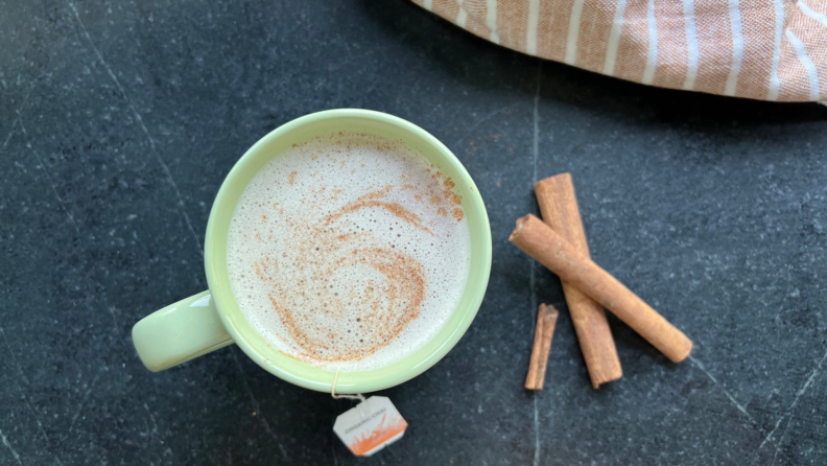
The estimated depth of the white paper tag at (370, 425) from the camera is 32.2 cm.
From the look of it, the spot at (195, 14) is 34.9 cm from the camera.
The z-distance from the camera to the cinnamon stick at (576, 301) is 33.5 cm.
The chai tea latte at (348, 252) is at a depth of 29.9 cm.
In camera coordinates, the mug rim at (229, 297) has a depth of 29.2 cm.
